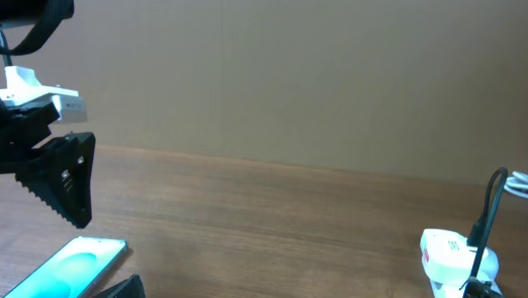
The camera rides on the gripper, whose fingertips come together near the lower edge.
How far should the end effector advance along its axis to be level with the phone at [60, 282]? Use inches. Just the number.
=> 7.0
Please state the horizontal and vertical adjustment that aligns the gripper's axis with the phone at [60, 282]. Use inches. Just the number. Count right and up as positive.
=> -9.6, -6.3
